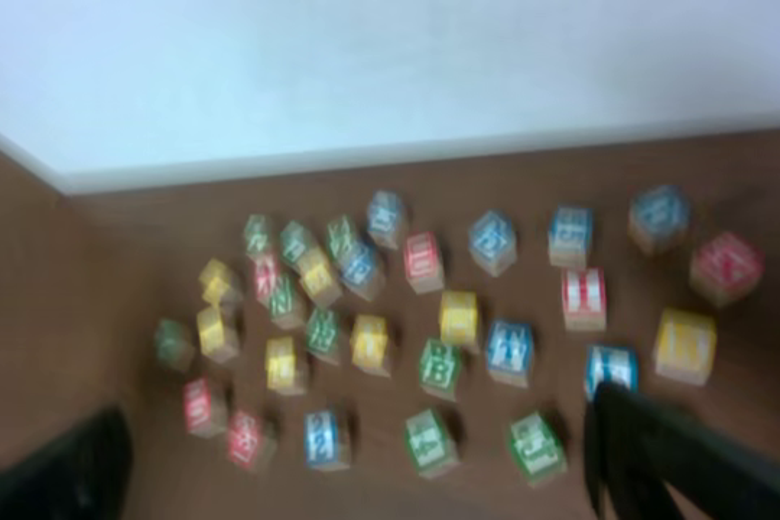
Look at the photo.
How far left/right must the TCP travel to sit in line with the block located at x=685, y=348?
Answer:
23.0 centimetres to the right
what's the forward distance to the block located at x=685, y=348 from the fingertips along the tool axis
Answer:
19.1 centimetres
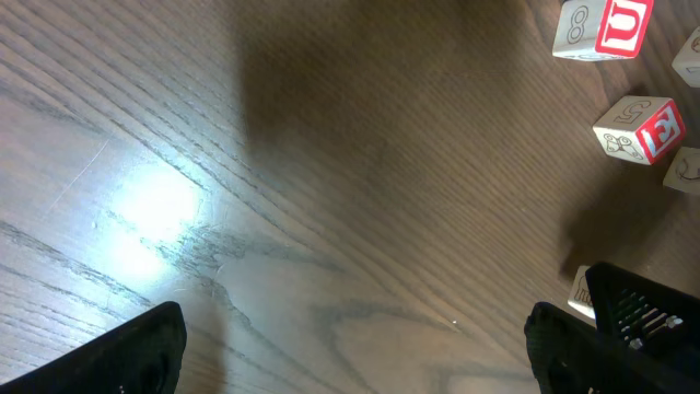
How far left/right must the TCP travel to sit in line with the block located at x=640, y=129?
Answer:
17.3 centimetres to the right
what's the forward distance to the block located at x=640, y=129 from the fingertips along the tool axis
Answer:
13.7 centimetres
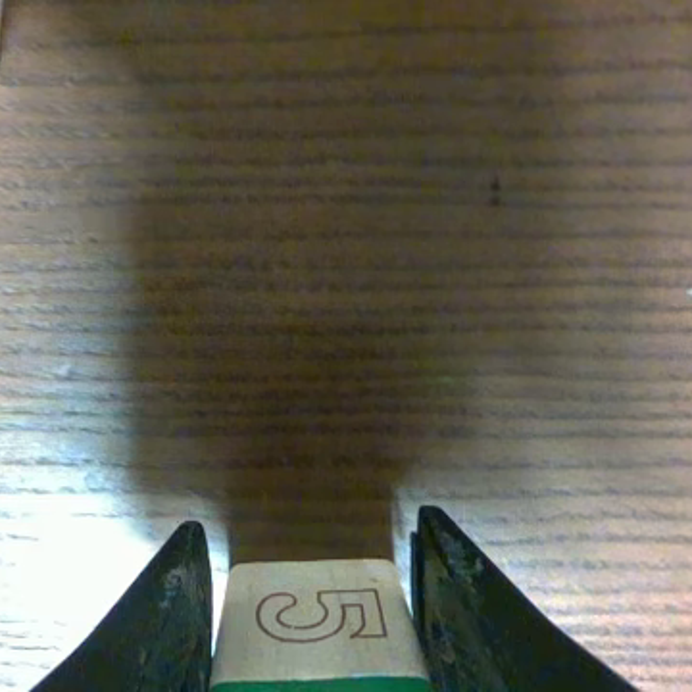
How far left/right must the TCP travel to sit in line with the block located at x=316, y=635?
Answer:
0.3 centimetres to the right
